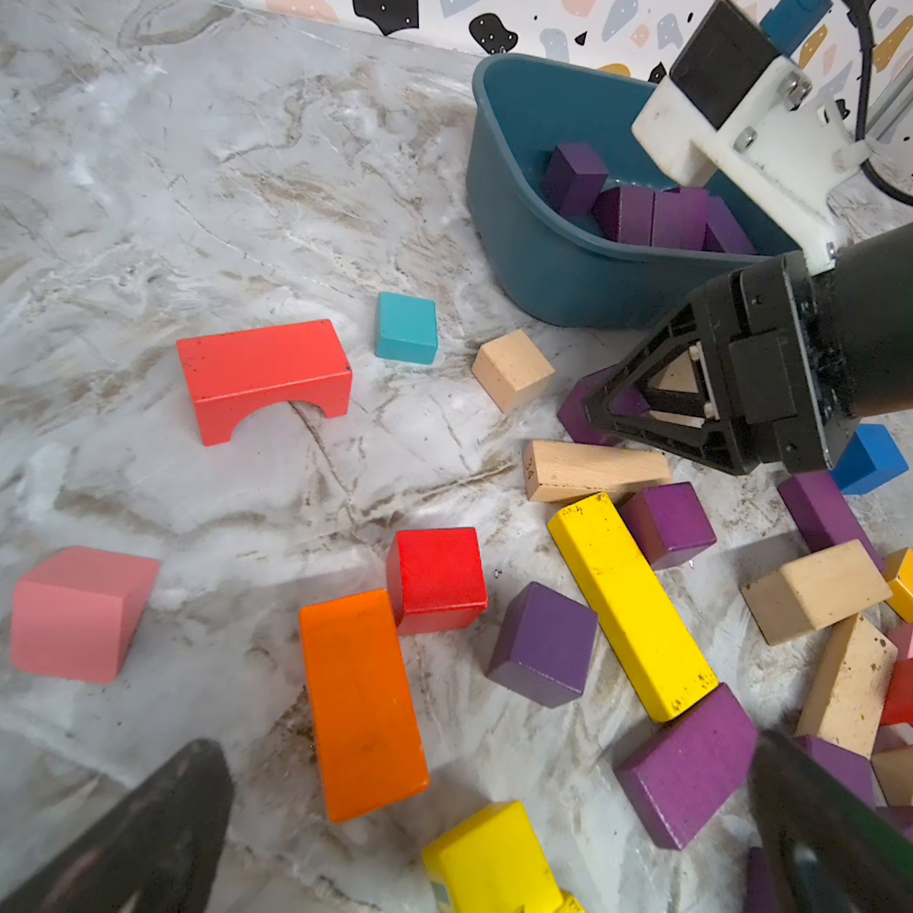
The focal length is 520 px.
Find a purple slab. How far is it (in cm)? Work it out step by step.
Location: (681, 775)
Opposite edges: (638, 815), (753, 725)
Apparent span = sqrt((753 - 638)^2 + (815 - 725)^2) = 146 px
Actual span: about 5.8 cm
Depth = focal length * actual span / apparent span = 520 * 5.8 / 146 = 20.7 cm
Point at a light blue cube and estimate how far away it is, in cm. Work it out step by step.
Location: (408, 317)
Opposite edges: (405, 361), (410, 297)
Apparent span = sqrt((410 - 405)^2 + (361 - 297)^2) = 64 px
Actual span: about 3.1 cm
Depth = focal length * actual span / apparent span = 520 * 3.1 / 64 = 25.2 cm
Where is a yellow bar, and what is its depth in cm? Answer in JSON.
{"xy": [671, 675], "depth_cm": 20.7}
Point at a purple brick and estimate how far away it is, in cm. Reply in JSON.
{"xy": [542, 653], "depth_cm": 18.7}
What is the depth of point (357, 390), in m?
0.239
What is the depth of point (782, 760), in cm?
8.6
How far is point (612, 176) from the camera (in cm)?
39.4
